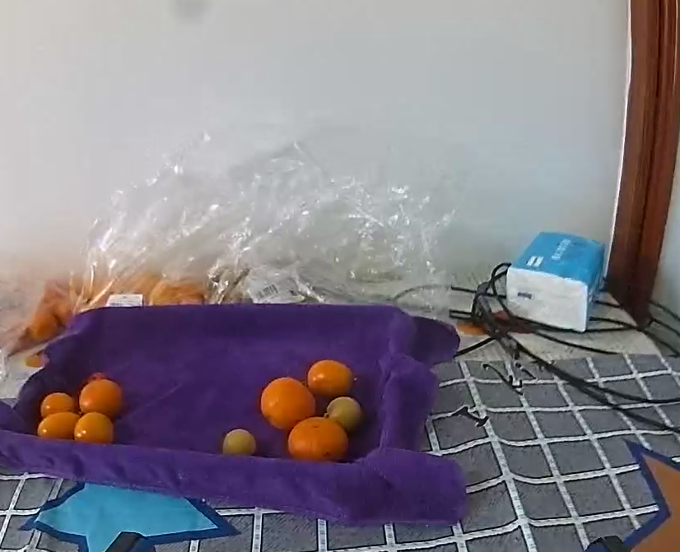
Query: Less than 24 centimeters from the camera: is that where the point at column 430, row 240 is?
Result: Nope.
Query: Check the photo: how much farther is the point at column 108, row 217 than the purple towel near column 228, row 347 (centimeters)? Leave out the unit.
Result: 7.7
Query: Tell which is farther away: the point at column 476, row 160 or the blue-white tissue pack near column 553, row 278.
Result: point at column 476, row 160
